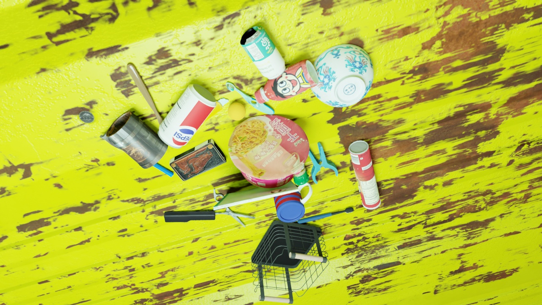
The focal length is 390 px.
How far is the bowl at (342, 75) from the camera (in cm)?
83.6
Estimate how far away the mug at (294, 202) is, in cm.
103.5
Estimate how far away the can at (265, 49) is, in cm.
78.1
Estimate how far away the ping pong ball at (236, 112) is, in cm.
86.4
